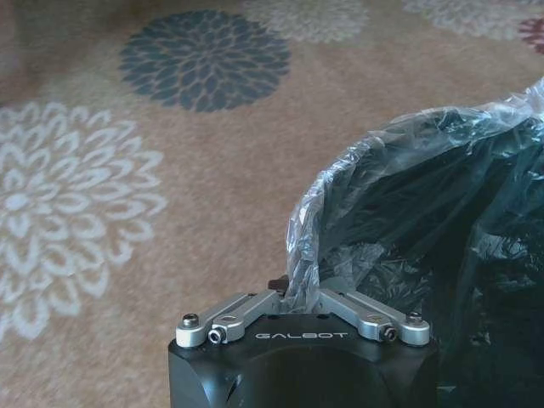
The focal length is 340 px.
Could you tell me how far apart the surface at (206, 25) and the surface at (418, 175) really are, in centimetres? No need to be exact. 78 centimetres
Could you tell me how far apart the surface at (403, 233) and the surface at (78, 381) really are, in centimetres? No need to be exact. 41 centimetres
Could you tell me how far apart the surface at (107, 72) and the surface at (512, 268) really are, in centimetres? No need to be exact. 76 centimetres
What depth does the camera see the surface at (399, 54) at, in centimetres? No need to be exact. 80 centimetres
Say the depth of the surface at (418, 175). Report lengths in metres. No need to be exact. 0.21 metres
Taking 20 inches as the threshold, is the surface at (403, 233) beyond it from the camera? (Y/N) N
